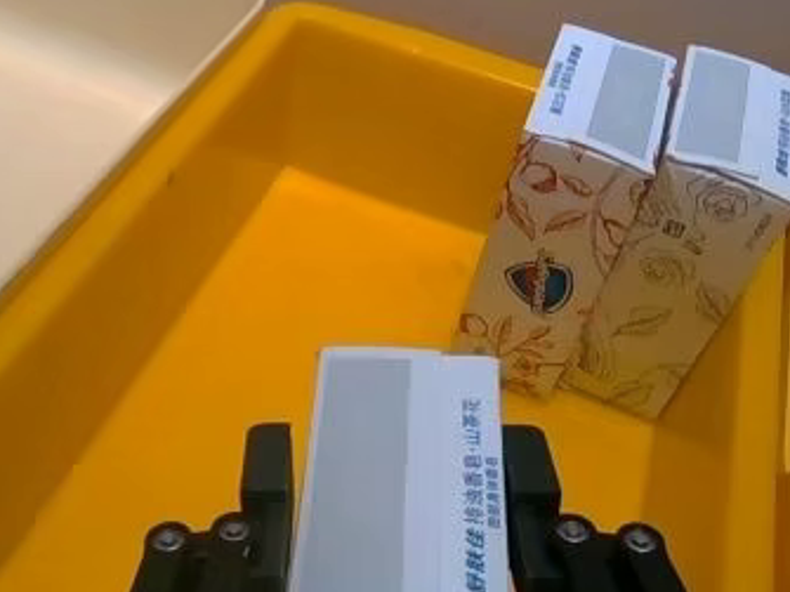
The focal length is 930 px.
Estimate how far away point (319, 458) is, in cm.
15.8
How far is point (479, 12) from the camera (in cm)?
33.2
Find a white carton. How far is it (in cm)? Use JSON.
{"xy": [722, 199], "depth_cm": 23.5}
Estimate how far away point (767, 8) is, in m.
0.296
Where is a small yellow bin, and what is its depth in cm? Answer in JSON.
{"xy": [307, 204], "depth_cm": 35.6}
